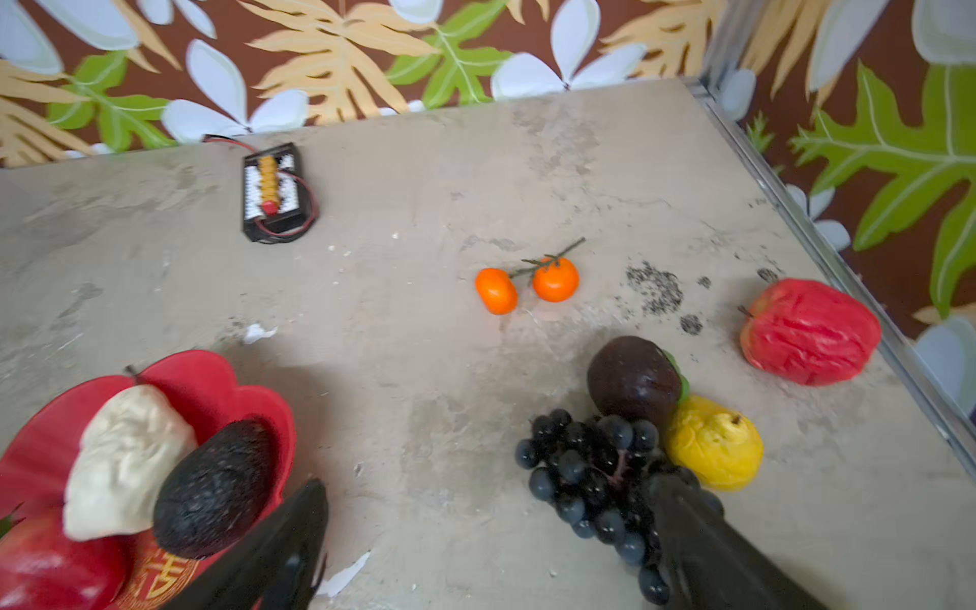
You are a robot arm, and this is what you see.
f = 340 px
If a tool sweeps the wrinkled red apple rightward in the camera image, does the wrinkled red apple get closer to the dark round fruit at pixel x=633, y=377?
=> no
When passing the dark round fruit at pixel x=633, y=377 over to the wrinkled red apple, does the object travel rightward in the photo?
=> yes
With y measured upward from the image's bottom edge, which of the wrinkled red apple or the yellow lemon comes first when sorting by y descending?
=> the wrinkled red apple
If the photo were read like a map with north at the top, which of the wrinkled red apple or the yellow lemon would be further north?
=> the wrinkled red apple
To slide the yellow lemon toward the centre of the photo, which side of it should I push, right or left?
=> right
